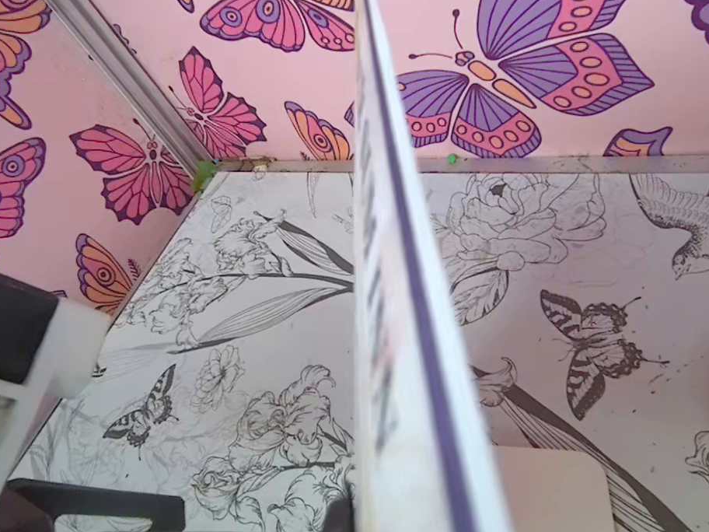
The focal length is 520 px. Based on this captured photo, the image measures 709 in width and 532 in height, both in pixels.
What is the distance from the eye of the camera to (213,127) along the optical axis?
73.2 centimetres

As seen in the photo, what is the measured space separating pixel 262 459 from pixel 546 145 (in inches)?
14.67

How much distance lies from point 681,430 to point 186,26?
594 millimetres

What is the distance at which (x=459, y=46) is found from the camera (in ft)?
1.51

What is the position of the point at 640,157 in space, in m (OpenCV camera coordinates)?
(0.258, -0.093, 0.468)

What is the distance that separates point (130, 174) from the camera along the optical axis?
2.369ft

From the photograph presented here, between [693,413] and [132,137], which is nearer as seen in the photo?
[693,413]

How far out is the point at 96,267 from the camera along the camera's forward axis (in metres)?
0.70

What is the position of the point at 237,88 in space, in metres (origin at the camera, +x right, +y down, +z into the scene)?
(-0.146, -0.209, 0.643)

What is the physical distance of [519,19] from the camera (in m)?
0.42

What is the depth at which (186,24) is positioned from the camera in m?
0.59

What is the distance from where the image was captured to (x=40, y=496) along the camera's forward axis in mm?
226

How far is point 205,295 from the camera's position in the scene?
0.59 m

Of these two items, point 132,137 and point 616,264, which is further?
point 132,137

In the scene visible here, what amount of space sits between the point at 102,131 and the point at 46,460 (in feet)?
1.24

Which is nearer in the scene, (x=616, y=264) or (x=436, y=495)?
(x=436, y=495)

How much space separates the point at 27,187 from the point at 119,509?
1.659ft

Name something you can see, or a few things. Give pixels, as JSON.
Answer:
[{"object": "sheet", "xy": [396, 338]}]
